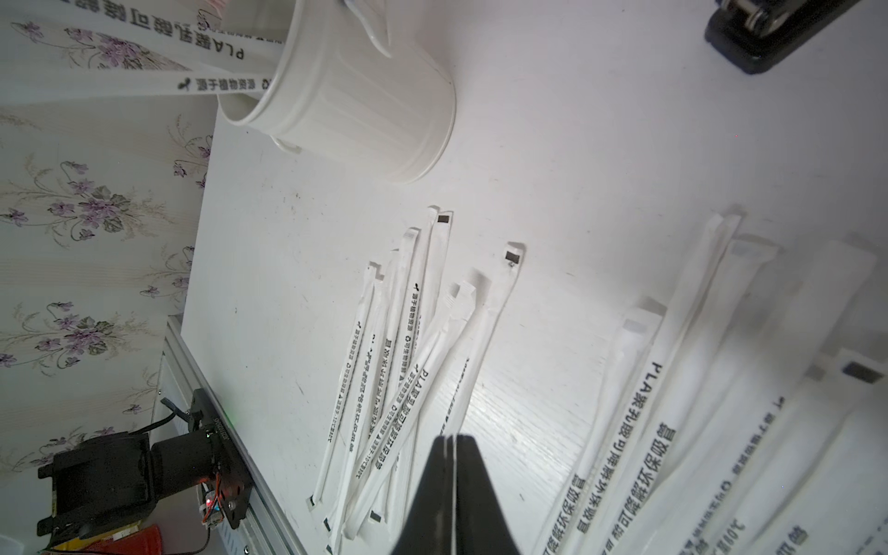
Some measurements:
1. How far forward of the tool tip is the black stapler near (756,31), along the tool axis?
around 8.0cm
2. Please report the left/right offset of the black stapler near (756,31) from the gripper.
11.4cm to the right
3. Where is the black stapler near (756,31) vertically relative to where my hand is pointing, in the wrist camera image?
11.2cm up
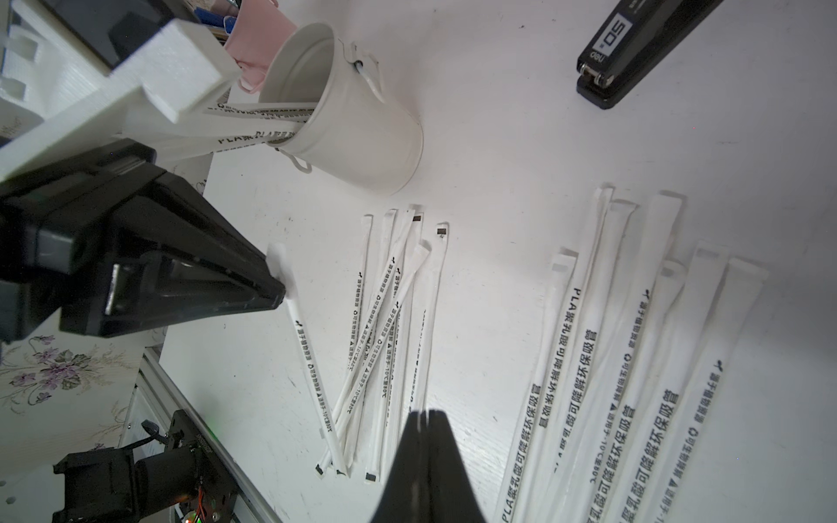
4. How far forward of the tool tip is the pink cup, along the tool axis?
around 32.4cm
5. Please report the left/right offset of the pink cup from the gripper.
17.5cm to the left
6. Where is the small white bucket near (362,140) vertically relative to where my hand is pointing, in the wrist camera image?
6.2cm up
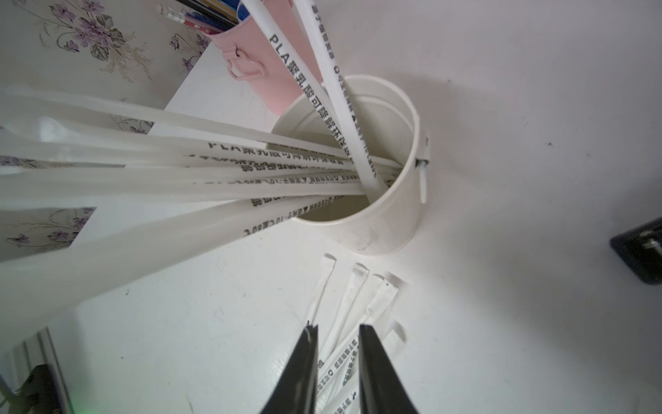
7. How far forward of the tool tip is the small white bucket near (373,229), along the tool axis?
around 5.3cm
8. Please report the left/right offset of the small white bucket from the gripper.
2.2cm to the right
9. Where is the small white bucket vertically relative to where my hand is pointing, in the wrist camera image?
1.5cm up
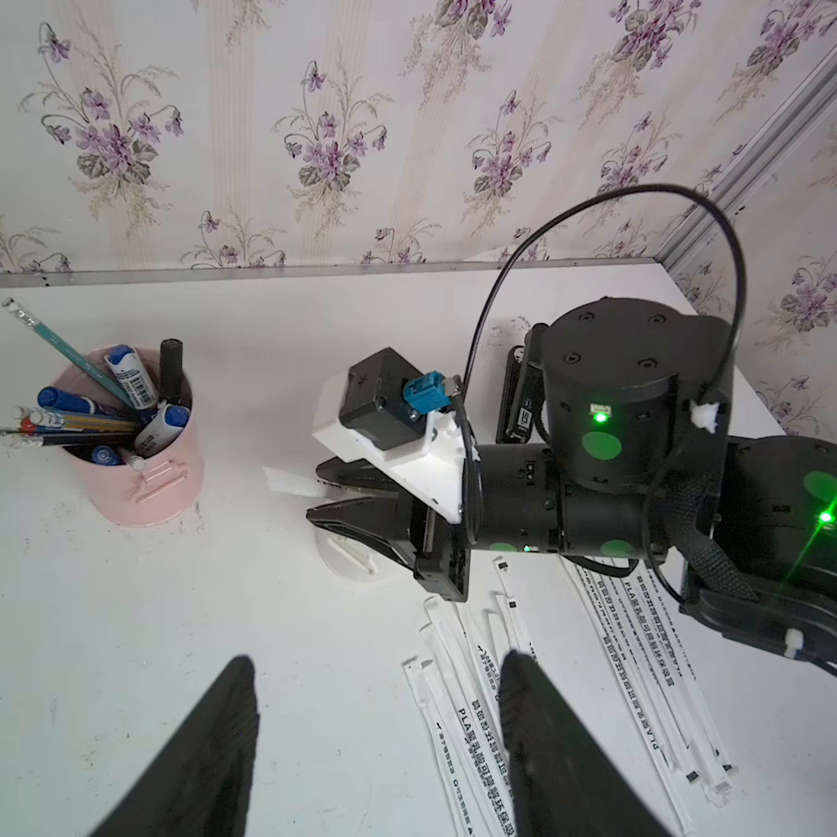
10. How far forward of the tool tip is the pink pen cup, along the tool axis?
around 21.3cm
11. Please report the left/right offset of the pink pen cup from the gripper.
18.2cm to the left
